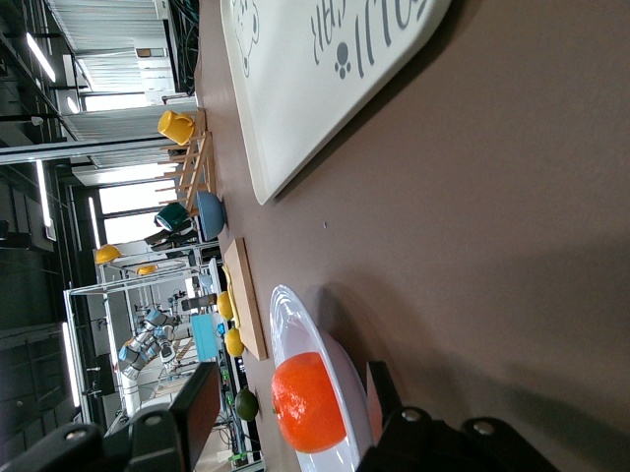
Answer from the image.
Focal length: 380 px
Pixel (603, 396) has a depth from the camera of 10.8 centimeters.
The camera is separated from pixel (227, 181) by 81.1 centimeters.
Between pixel (178, 29) and pixel (298, 21), the nearer to the camera turns out to be pixel (298, 21).
From pixel (603, 396) to pixel (599, 134) it is 7.4 centimeters.
